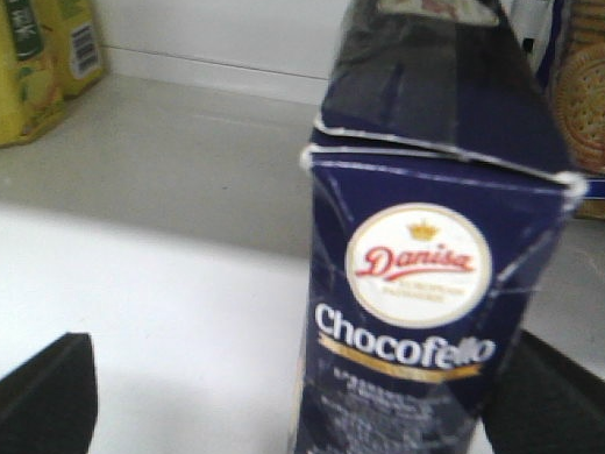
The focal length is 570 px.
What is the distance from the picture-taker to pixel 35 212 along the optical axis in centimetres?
27.9

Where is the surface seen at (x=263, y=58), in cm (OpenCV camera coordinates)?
(-2.7, -11.5, 39.5)

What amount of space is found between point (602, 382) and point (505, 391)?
1.6 centimetres

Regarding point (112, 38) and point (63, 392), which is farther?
point (112, 38)

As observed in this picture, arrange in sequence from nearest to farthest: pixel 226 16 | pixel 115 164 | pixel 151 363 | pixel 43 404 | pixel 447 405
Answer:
pixel 43 404 < pixel 447 405 < pixel 151 363 < pixel 115 164 < pixel 226 16

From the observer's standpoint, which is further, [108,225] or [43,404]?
[108,225]

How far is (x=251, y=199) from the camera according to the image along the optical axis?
0.988ft

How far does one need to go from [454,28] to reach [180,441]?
14.5 centimetres

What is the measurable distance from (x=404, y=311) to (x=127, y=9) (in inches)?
14.25

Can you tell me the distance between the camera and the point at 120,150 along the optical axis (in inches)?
13.15

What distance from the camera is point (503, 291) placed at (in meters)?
0.097

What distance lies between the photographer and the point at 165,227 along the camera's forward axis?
27.5cm

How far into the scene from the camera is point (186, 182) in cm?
31.1

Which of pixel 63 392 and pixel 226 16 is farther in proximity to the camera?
pixel 226 16

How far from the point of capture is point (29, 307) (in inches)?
8.92

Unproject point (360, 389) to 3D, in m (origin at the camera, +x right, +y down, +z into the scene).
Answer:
(0.012, 0.033, 0.118)

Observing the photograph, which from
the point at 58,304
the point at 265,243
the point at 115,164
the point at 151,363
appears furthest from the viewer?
the point at 115,164

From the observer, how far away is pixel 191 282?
0.245 meters

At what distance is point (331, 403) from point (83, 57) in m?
0.332

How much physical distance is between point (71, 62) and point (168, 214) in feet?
0.507

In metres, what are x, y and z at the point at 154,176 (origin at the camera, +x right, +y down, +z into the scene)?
(-0.081, -0.028, 0.313)

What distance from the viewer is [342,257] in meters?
0.101
